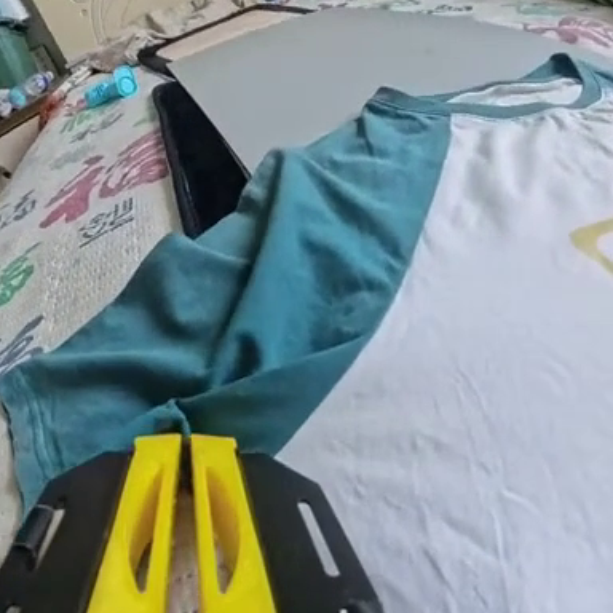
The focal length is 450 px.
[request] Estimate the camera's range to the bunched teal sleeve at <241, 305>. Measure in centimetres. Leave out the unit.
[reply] 39.4
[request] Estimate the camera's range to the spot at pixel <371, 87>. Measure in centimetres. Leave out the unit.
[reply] 86.0
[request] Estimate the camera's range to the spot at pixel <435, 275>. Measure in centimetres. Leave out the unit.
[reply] 40.8
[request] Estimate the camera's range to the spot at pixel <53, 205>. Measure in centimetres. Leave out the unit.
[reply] 95.2
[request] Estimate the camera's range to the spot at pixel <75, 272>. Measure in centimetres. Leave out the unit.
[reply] 64.0
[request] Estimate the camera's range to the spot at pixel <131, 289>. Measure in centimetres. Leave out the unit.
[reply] 49.1
